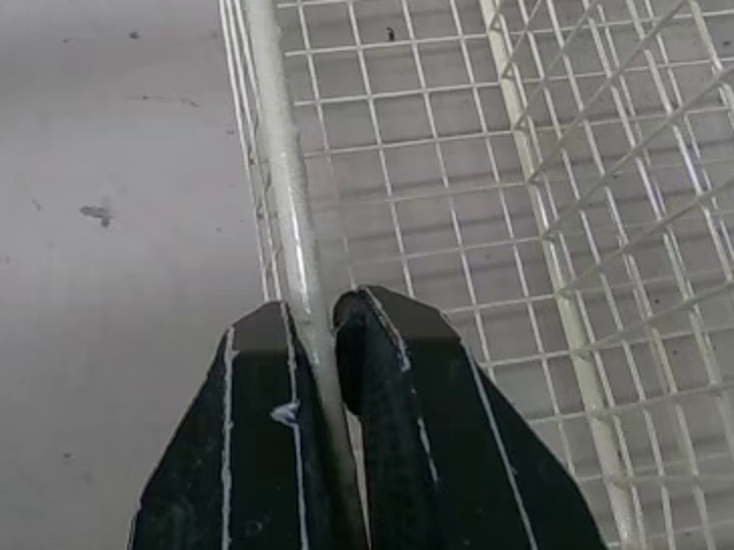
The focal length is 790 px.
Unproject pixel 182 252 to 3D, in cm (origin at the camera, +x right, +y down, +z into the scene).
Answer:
(-4.5, -0.5, 19.0)

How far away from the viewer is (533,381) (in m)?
0.202

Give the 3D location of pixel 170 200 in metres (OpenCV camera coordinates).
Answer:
(-0.049, -0.018, 0.193)

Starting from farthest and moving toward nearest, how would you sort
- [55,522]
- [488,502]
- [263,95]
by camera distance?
[55,522] > [263,95] > [488,502]

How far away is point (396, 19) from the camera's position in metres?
0.221

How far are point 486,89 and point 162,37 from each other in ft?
0.294

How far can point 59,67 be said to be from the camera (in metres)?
0.196

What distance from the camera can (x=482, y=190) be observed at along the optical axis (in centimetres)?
21.1

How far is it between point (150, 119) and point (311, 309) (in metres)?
0.128

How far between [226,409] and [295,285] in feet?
0.069

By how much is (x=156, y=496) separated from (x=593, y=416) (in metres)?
0.156

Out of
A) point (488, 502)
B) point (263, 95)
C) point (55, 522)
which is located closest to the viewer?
point (488, 502)

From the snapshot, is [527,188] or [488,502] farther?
[527,188]

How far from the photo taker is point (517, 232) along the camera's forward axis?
8.28 inches

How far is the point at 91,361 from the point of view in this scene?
0.180 meters

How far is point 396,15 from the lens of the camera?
0.725 ft

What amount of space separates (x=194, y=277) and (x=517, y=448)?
0.132m

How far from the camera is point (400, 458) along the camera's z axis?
7.3cm

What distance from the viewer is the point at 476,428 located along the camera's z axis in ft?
0.233

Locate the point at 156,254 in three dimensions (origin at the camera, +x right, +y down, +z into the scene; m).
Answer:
(-0.052, -0.005, 0.189)

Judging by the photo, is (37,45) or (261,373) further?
(37,45)

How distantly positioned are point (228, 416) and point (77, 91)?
15.3 cm

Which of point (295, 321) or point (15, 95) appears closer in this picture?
point (295, 321)
